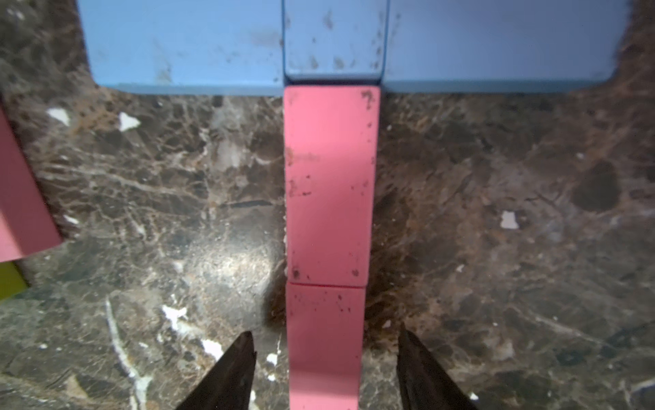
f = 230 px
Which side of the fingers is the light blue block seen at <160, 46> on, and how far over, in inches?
left 1.9
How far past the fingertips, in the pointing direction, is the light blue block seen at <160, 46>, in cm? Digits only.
1.7
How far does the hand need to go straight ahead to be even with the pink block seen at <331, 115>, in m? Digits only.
0.010
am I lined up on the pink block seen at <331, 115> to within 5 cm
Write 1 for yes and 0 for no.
0
